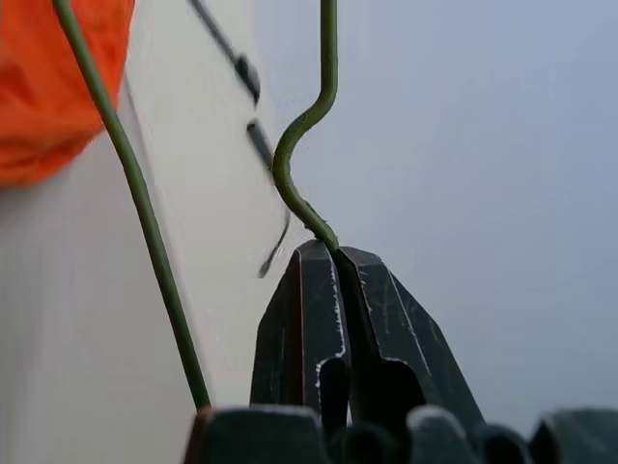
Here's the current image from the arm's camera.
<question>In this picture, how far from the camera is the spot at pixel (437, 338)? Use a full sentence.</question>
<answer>The distance between the lens and the spot at pixel (437, 338) is 2.5 inches.</answer>
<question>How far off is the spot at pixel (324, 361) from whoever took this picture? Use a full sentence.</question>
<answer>The depth of the spot at pixel (324, 361) is 2.3 inches.</answer>
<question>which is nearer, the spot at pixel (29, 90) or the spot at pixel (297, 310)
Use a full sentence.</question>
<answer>Of the two, the spot at pixel (29, 90) and the spot at pixel (297, 310), the one nearest the camera is the spot at pixel (297, 310).</answer>
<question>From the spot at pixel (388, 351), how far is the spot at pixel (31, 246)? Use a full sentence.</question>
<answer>From the spot at pixel (388, 351) to the spot at pixel (31, 246) it is 8.6 inches.</answer>
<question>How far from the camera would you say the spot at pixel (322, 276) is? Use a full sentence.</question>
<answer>The distance between the camera and the spot at pixel (322, 276) comes out to 2.9 inches.</answer>
